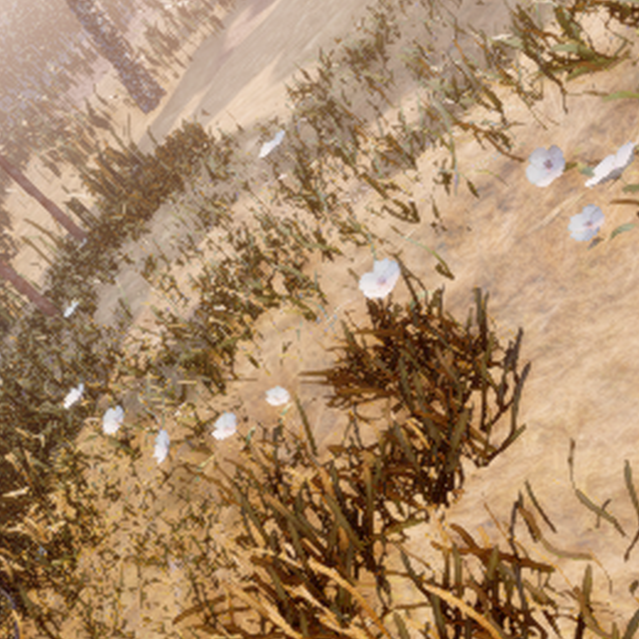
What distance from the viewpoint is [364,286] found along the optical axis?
483cm

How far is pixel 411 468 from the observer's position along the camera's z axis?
12.0ft

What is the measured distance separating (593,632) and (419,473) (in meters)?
1.22

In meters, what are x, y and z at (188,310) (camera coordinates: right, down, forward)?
(-1.33, -0.04, 7.86)

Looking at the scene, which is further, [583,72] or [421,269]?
[421,269]

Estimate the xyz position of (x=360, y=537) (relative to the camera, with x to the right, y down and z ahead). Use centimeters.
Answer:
(17, 94, 330)

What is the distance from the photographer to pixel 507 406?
3.81 meters

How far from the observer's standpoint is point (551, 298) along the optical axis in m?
4.46

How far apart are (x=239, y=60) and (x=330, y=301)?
13683mm

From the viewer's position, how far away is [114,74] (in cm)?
2871

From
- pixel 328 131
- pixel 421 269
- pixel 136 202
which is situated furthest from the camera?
pixel 136 202

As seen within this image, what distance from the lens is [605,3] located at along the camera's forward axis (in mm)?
4868

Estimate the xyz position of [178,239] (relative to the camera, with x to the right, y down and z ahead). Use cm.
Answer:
(-160, -81, 891)

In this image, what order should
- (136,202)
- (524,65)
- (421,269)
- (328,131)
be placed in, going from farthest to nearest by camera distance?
(136,202) > (328,131) > (524,65) > (421,269)

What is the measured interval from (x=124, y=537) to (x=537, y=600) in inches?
154

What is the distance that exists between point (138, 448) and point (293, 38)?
9140 mm

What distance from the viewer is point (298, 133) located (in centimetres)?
906

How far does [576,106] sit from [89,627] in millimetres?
4055

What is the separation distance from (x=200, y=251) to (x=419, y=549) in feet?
18.5

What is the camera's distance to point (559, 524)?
9.72 feet

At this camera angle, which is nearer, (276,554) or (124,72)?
(276,554)

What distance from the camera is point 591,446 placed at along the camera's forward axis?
10.7 feet

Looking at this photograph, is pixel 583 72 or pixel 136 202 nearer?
pixel 583 72
